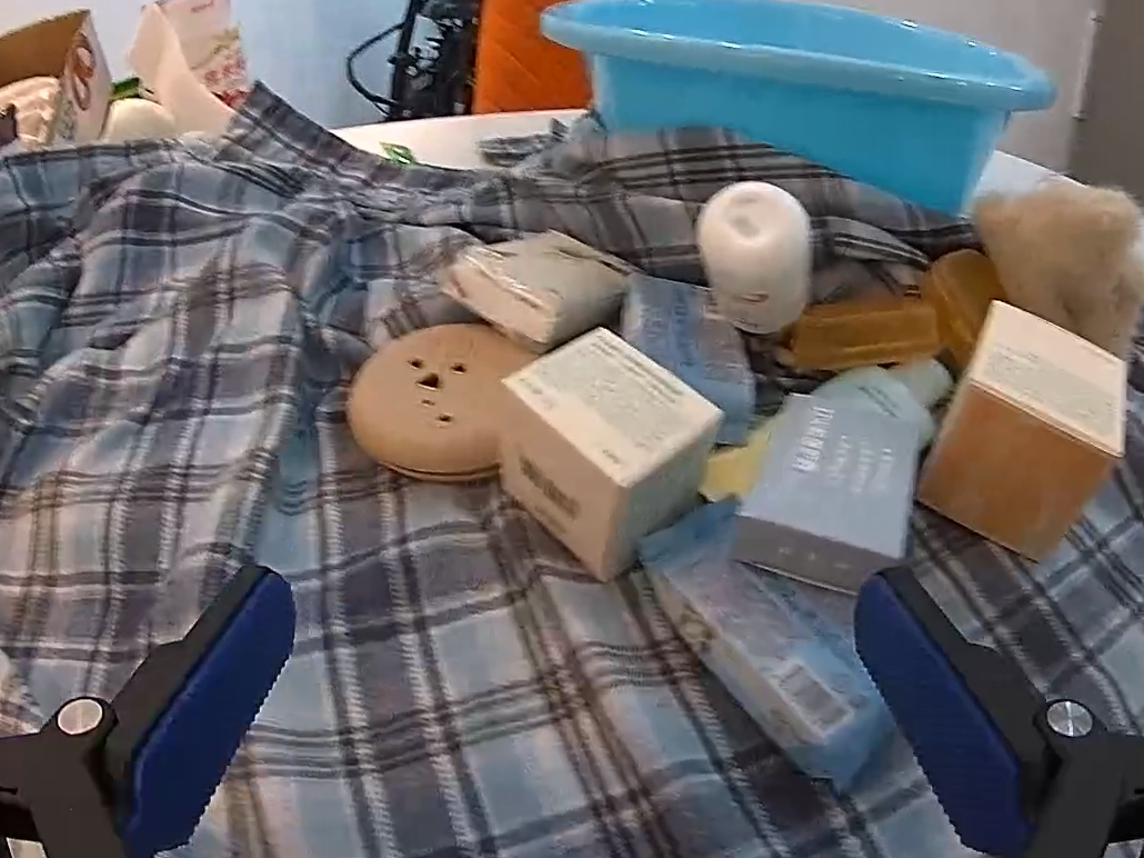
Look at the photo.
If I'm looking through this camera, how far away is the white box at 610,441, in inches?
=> That's 7.2 in.
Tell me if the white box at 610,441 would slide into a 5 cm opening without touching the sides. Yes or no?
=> no
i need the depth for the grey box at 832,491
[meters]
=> Roughly 0.182 m.
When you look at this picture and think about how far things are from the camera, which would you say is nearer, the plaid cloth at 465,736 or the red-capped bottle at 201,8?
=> The plaid cloth, I think.
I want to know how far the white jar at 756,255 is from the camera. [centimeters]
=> Looks like 21.8 cm.
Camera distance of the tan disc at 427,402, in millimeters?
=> Somewhere near 249 mm.
